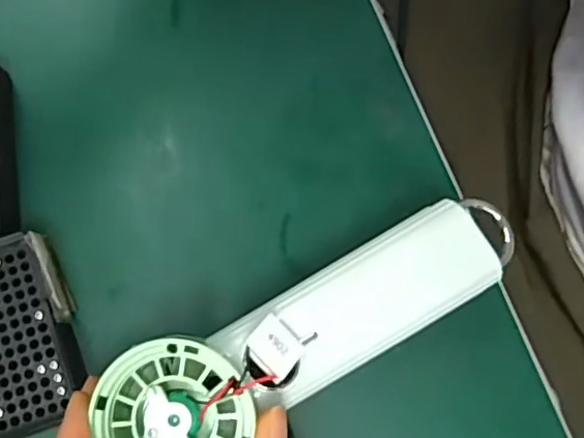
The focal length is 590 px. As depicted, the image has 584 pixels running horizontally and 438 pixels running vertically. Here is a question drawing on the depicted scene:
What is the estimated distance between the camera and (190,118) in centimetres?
30.1

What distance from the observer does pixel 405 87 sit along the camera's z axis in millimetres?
308

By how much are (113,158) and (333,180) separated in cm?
11.1

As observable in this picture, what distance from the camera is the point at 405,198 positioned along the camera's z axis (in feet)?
0.956

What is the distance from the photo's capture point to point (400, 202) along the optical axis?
29.1cm

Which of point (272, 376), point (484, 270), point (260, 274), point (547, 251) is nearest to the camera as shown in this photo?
point (272, 376)

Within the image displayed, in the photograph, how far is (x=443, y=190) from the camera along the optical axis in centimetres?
29.2

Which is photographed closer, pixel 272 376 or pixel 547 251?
pixel 272 376

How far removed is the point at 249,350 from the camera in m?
0.221

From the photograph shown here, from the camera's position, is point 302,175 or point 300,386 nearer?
point 300,386

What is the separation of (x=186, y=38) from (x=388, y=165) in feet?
0.400

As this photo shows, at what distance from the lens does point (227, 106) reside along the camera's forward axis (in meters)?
0.305

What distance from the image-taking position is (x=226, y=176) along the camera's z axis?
0.967ft

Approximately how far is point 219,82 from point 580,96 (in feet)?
0.759

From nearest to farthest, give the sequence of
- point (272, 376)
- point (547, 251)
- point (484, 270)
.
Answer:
point (272, 376) → point (484, 270) → point (547, 251)

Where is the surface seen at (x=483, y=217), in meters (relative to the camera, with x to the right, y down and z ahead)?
(0.083, 0.000, 0.278)

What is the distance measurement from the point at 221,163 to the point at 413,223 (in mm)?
99

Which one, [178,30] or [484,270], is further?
[178,30]

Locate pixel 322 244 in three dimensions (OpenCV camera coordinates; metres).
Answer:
(0.014, 0.012, 0.287)

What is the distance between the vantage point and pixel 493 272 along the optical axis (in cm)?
25.5

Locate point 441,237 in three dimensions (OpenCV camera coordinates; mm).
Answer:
(60, 8, 254)

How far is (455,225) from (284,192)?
0.267 feet

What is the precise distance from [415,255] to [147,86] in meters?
0.158
